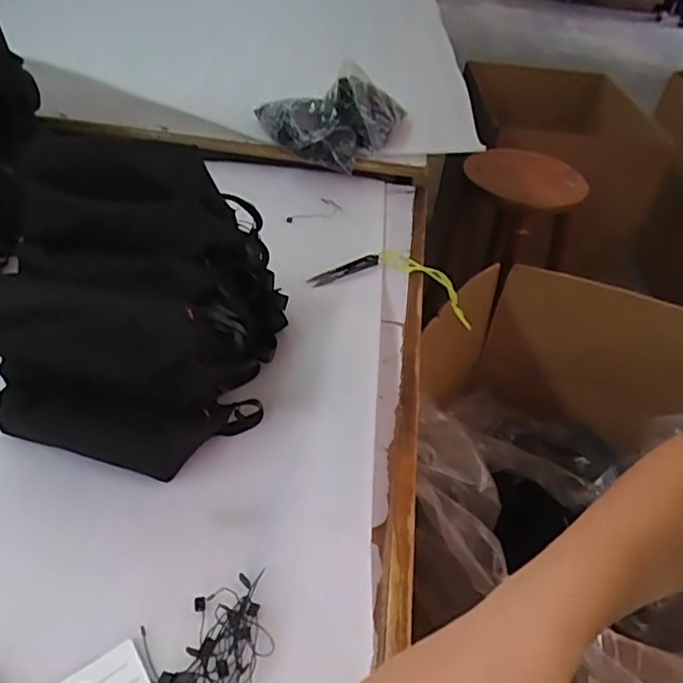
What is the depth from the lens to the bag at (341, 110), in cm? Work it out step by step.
Opposite edges: (277, 100), (351, 173)
Actual size across the view ≈ 15.1 cm
Size in the image = √((351 - 277)² + (173 - 100)²) = 104 px
Focal length ≈ 600 px
Depth = focal length · actual size / size in the image = 600 · 15.1 / 104 = 87.1 cm
